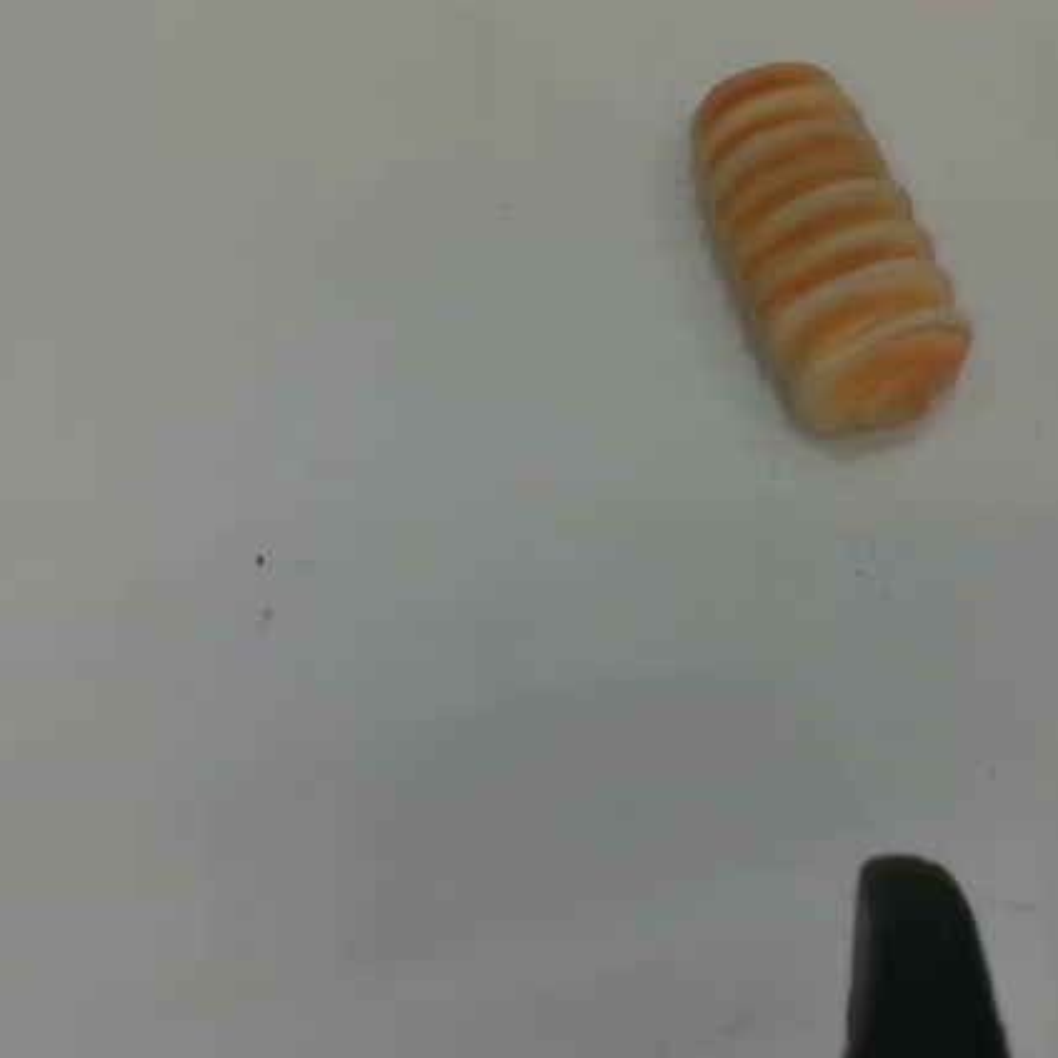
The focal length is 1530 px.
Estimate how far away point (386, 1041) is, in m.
0.42
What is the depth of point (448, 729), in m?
0.47
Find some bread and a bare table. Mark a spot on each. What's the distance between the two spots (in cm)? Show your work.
Bread: at (826, 243), depth ~ 49.1 cm
Bare table: at (336, 751), depth ~ 46.4 cm
Difference in the image plane ~ 22.1 cm
Depth difference = 49.1 - 46.4 = 2.7 cm
Distance = sqrt(difference in the image plane**2 + depth difference**2) = sqrt(22.1**2 + 2.7**2) = 22.3 cm
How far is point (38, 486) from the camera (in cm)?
51.5
